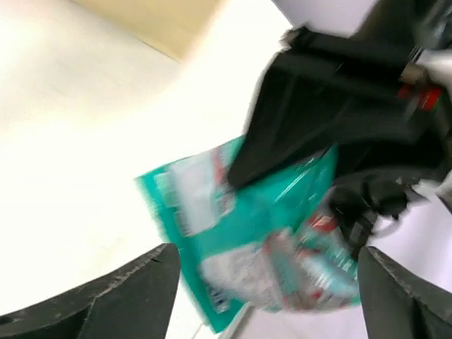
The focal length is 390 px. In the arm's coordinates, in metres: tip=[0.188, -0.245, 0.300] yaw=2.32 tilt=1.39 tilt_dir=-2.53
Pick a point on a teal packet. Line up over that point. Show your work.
Teal packet: at (261, 245)
Where the gripper would land: (90, 336)
Gap right in the image ≈ 0.036 m
Gap up in the image ≈ 0.030 m
Image right, in the arm's axes = (cos(yaw), sin(yaw)) = (cos(2.32), sin(2.32)) = (-0.681, 0.732)
Image up, in the arm's axes = (-sin(yaw), cos(yaw)) = (-0.732, -0.681)
Move = gap right · image right + gap up · image up = 0.036 · (-0.681, 0.732) + 0.030 · (-0.732, -0.681) = (-0.046, 0.006) m
New position = tip + move = (0.188, -0.245) + (-0.046, 0.006) = (0.142, -0.239) m
Distance to move = √((-0.046)² + 0.006²) = 0.046 m
Already lined up (within 0.02 m)? 0.046 ≥ 0.02, so no
